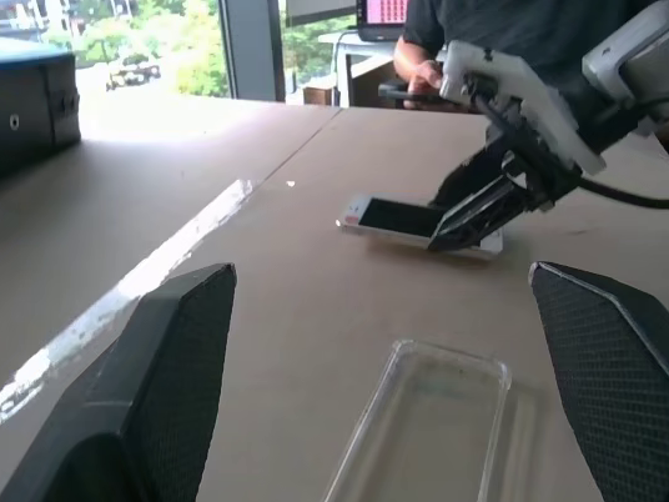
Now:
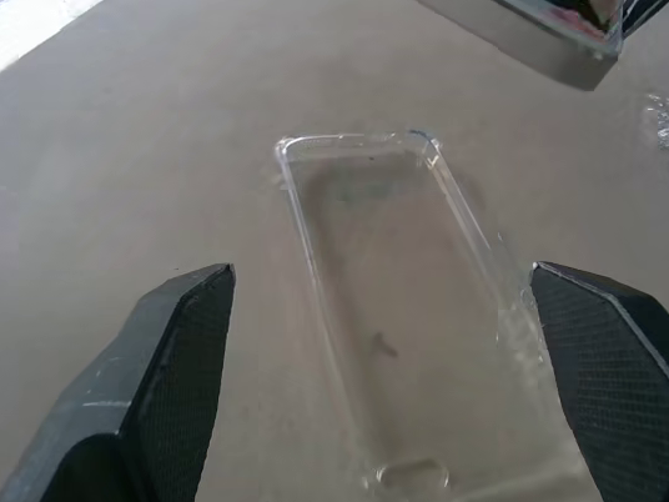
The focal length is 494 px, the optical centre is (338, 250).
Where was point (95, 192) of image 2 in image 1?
[214, 470]
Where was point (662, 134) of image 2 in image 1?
hidden
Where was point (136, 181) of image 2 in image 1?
[243, 456]
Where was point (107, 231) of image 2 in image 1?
out of view
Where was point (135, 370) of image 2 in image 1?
on the gripper
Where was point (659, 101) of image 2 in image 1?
hidden
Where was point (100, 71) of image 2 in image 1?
hidden
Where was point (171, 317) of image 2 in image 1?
on the gripper
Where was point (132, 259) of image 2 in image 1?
out of view
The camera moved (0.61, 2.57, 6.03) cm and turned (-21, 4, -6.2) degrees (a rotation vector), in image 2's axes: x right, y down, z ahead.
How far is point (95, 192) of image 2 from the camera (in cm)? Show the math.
In image 1: (214, 470)
Lens distortion: small
Without the rotation = (214, 470) rotated by (21, -4, 6.2) degrees = (176, 263)
Disparity in x = 176 - 95 = 81 px
Pixels from centre = 176 - 338 = -162 px
Depth = (focal length · move right - pixels from centre · move ahead) / disparity = (494 · 0.61 - (-162) · 6.03) / 81 = (301.34 - (-976.86)) / 81 = 1278.2 / 81 = 15.8 cm
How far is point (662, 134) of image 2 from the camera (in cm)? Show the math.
In image 1: hidden, so can't triangulate
Depth ≈ 20.9 cm
